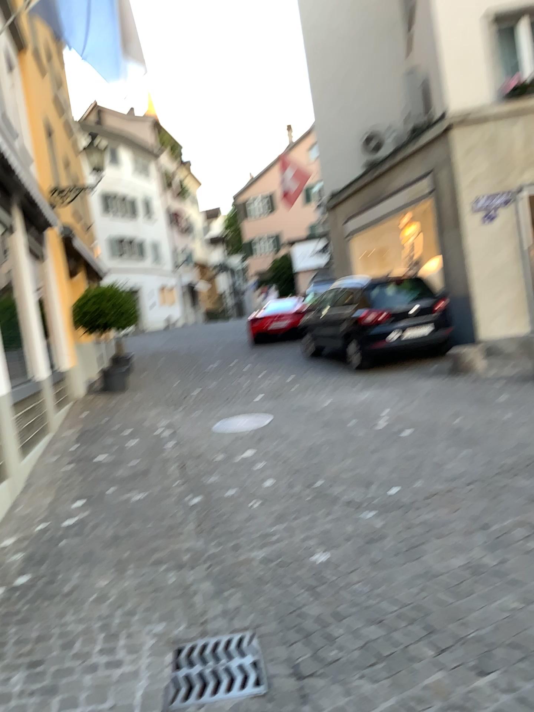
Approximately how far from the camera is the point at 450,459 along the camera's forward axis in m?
4.85

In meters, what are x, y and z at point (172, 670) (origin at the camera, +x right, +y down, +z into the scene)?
(-0.39, 1.35, 2.48)

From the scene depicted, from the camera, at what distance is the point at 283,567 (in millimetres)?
3277

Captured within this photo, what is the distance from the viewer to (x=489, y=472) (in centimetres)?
441

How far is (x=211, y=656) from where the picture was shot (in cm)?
256

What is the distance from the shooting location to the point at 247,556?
138 inches

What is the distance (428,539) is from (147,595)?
5.26 feet

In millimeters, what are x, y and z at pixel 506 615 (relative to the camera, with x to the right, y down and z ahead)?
(1039, 1152, 2553)

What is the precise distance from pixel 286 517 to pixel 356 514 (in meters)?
0.47

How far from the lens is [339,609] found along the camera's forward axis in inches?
108

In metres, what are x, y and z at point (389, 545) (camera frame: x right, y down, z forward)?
(0.71, 1.13, 3.39)

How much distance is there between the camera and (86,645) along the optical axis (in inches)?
107

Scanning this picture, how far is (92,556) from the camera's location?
3.73 meters

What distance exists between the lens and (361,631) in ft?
8.32
